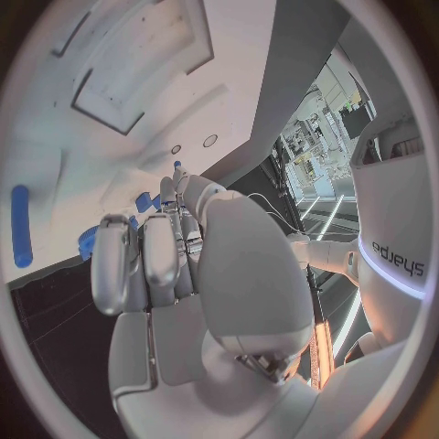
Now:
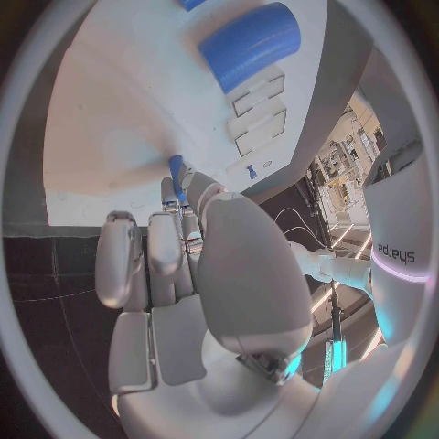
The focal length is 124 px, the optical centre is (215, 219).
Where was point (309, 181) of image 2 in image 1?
[275, 160]
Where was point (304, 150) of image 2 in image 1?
[268, 121]
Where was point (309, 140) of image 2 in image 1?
[275, 105]
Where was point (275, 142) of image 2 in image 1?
[216, 101]
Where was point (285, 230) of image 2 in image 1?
hidden
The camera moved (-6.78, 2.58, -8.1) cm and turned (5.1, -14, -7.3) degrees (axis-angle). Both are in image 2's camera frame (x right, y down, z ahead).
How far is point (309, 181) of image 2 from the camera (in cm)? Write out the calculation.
Match in image 1: (275, 160)
Lens distortion: too large to triangulate
Depth by eye: about 66.8 cm
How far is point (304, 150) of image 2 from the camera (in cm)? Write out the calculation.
Match in image 1: (268, 121)
Lens distortion: too large to triangulate
Depth by eye: about 27.1 cm
